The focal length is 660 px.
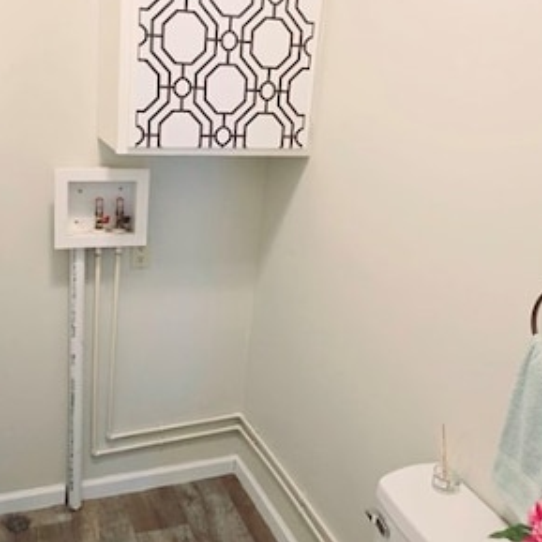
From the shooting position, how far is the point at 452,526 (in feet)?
4.49

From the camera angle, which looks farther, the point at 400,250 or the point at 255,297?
the point at 255,297

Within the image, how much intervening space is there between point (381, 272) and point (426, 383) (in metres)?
0.30

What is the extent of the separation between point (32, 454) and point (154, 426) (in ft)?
1.42

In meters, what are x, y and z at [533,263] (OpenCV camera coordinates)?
(0.50, -0.02, 1.29)

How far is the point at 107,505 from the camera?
95.1 inches

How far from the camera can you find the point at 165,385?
7.90 ft

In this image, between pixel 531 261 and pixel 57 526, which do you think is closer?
pixel 531 261

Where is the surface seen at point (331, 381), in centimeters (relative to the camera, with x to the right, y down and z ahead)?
(17, 32, 197)

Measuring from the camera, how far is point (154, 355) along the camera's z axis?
92.3 inches

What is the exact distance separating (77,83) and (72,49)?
0.10m

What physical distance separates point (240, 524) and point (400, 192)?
55.2 inches

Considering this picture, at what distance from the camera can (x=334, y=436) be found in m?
1.97

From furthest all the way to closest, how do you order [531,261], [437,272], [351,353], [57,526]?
1. [57,526]
2. [351,353]
3. [437,272]
4. [531,261]

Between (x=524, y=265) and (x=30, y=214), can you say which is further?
(x=30, y=214)

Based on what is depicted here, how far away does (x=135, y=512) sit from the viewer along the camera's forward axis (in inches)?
94.2

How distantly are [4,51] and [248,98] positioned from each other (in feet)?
2.28

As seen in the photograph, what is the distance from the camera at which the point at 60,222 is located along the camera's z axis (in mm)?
1969

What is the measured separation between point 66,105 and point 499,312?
1322 millimetres

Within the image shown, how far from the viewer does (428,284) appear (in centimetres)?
155

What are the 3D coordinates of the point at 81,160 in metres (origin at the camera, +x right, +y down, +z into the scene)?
(-0.58, -0.34, 1.98)

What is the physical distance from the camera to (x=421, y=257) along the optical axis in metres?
1.57

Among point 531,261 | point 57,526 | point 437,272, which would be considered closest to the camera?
point 531,261
